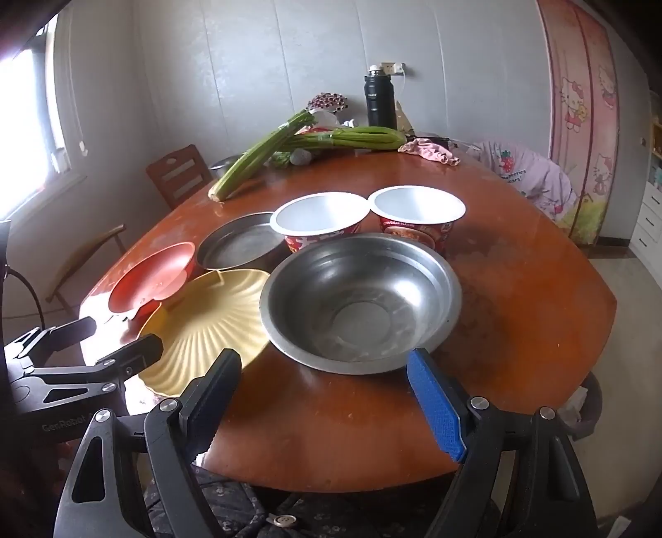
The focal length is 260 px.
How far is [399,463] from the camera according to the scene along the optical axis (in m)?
0.119

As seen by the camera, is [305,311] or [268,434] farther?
[305,311]

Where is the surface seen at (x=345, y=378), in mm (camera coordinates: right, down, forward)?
(13, 68, 172)

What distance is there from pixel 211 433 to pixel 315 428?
0.088 m

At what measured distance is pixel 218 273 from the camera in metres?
0.254

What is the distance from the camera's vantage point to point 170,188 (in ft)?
3.419

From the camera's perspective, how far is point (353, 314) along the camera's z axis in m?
0.215

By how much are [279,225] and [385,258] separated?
11.8 centimetres

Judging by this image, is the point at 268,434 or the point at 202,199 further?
the point at 202,199

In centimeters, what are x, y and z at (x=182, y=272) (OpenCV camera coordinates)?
(-16.0, -1.2, 25.1)

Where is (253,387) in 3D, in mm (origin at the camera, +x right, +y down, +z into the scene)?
(-55, 79, 175)

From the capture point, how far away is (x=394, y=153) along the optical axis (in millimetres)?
675

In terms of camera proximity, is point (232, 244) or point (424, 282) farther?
point (232, 244)

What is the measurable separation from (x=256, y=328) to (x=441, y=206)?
0.818ft

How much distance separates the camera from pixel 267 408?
0.161 m

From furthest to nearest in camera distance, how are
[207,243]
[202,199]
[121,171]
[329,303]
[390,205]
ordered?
1. [121,171]
2. [202,199]
3. [207,243]
4. [390,205]
5. [329,303]

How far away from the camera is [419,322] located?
0.194 meters

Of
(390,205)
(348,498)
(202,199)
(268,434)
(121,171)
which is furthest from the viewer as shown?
(121,171)

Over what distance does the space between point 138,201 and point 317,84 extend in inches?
44.46

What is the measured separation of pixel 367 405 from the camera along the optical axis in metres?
0.154

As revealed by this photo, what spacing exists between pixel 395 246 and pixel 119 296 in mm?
363

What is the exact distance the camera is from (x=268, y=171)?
686 millimetres

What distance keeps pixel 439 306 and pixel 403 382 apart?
0.061m
